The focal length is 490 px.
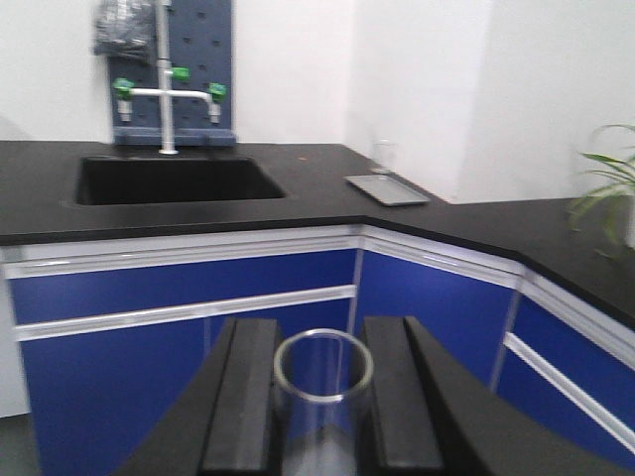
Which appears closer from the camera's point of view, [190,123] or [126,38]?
[126,38]

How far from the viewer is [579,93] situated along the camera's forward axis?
135.8cm

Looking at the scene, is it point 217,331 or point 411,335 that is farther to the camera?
point 217,331

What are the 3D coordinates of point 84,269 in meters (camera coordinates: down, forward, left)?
(0.096, 1.018, 0.480)

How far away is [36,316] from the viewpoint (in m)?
1.017

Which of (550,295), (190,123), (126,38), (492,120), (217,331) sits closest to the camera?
(550,295)

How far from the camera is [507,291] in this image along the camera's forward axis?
114.2 centimetres

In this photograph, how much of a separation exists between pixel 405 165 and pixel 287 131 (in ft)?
1.697

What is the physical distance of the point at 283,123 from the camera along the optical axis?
1.827 m

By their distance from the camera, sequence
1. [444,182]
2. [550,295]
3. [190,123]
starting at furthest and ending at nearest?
1. [190,123]
2. [444,182]
3. [550,295]

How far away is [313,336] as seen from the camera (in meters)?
0.103

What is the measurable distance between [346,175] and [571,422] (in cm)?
87.1

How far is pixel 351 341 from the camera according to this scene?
0.334ft

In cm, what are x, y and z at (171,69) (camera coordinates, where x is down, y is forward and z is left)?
(-45.5, 146.3, 43.5)

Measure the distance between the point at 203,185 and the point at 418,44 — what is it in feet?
2.565

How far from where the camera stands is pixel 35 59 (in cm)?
146.4

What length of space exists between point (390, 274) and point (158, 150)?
0.842 m

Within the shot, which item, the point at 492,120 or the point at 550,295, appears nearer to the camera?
the point at 550,295

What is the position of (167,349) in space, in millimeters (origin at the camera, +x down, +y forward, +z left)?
(300, 1160, 354)

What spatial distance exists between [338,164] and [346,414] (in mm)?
1579

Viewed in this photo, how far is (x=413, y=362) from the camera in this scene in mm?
98

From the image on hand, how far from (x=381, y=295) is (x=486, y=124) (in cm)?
52.1

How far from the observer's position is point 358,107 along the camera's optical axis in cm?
180.1
